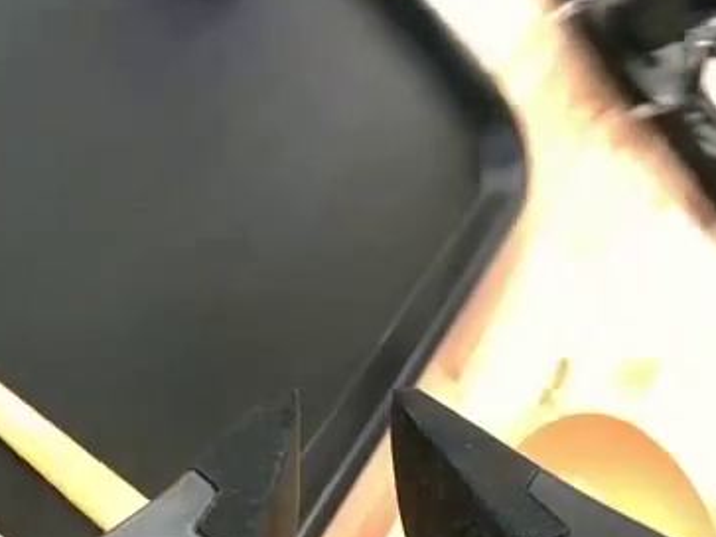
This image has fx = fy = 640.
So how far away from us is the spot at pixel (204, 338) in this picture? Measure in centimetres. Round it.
The spot at pixel (204, 338) sits about 29 centimetres away.
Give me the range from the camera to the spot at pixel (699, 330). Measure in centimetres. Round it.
About 55 centimetres.
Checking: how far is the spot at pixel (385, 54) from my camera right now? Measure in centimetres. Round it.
42 centimetres from the camera.
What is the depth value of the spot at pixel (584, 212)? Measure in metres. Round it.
Somewhere near 0.50 metres.
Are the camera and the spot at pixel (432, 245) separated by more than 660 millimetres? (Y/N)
N
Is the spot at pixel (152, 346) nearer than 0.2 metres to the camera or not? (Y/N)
N
